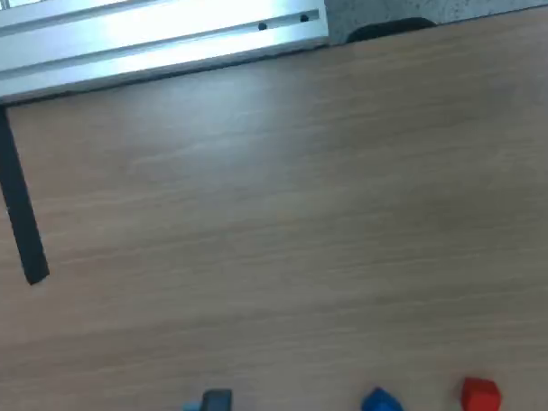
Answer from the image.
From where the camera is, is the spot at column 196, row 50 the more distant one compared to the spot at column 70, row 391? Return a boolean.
false
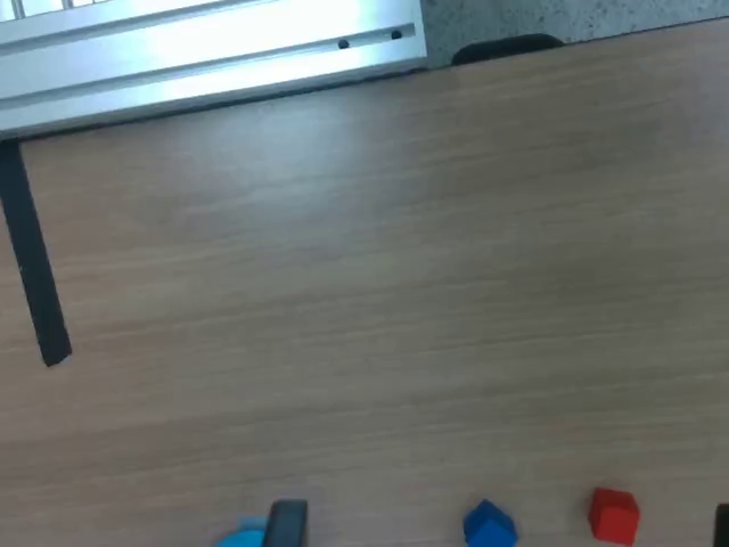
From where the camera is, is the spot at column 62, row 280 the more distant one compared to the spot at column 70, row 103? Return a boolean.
true
